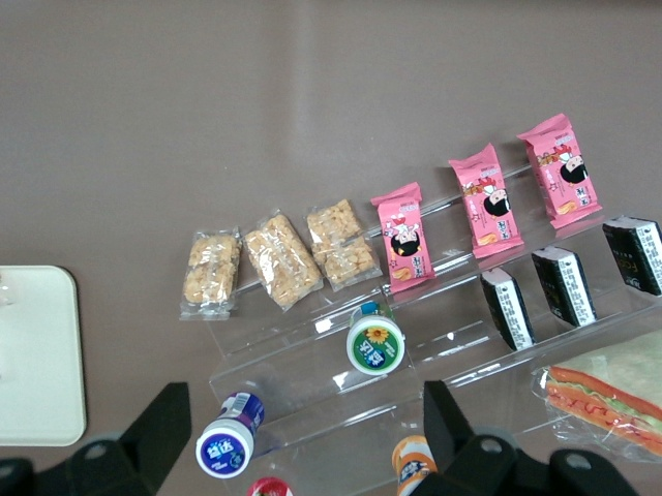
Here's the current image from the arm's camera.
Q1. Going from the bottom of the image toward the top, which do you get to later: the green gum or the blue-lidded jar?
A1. the green gum

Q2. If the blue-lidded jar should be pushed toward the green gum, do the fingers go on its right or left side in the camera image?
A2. left

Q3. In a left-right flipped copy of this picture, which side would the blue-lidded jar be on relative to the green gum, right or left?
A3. right

